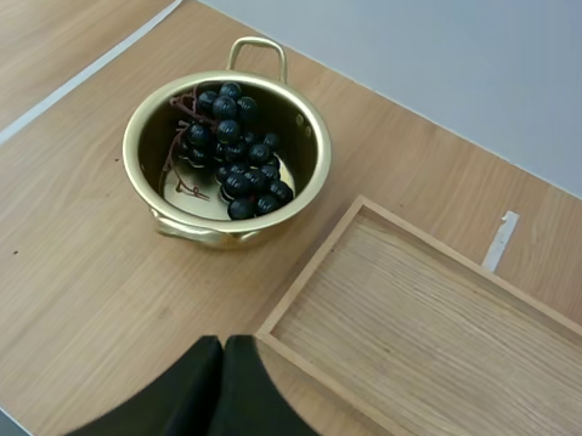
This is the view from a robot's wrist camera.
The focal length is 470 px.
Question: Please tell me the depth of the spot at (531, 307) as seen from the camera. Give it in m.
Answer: approx. 0.384 m

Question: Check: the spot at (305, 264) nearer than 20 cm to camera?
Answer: nope

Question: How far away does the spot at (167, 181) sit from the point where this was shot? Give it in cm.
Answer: approx. 43.2 cm

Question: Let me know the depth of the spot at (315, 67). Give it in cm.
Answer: approx. 53.7 cm

